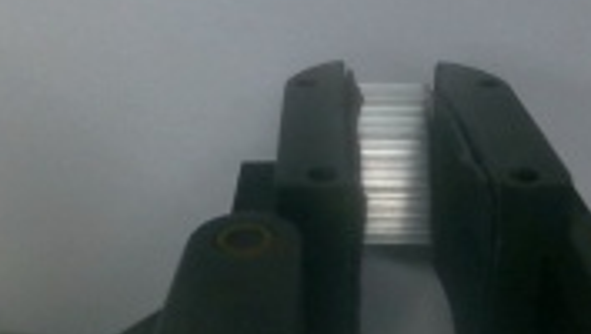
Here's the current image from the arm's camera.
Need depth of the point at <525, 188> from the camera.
Around 2.7 in.
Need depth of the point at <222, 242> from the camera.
Around 2.7 in.
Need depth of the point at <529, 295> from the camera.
Around 2.8 in.
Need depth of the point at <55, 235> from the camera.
Around 4.5 in.
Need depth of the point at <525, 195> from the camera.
Around 2.7 in.
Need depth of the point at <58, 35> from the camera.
Around 4.7 in.
